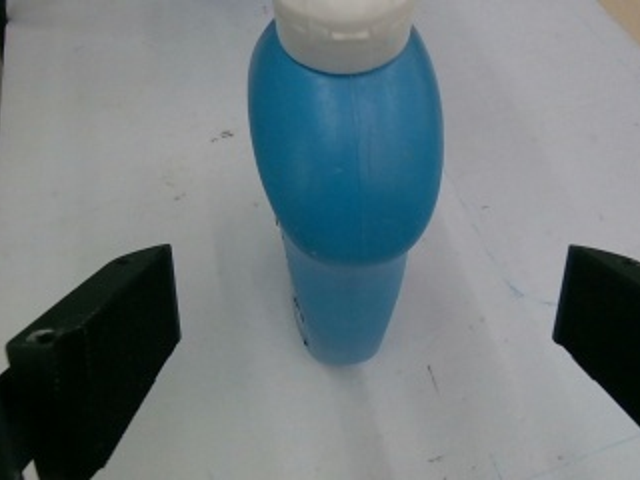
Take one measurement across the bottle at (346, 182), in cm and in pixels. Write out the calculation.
Physical size ≈ 4.5 cm
Endpoints: (263, 182), (439, 182)
Size in the image = 439 − 263 = 176 px
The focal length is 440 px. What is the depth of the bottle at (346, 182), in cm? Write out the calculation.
Depth = focal length × physical size / size in the image = 440 × 4.5 / 176 = 11.2 cm
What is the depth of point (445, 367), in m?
0.24
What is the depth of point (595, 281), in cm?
8.7
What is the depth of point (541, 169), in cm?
29.7
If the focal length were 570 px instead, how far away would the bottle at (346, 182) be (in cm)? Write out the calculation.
Depth = focal length × physical size / size in the image = 570 × 4.5 / 176 = 14.6 cm
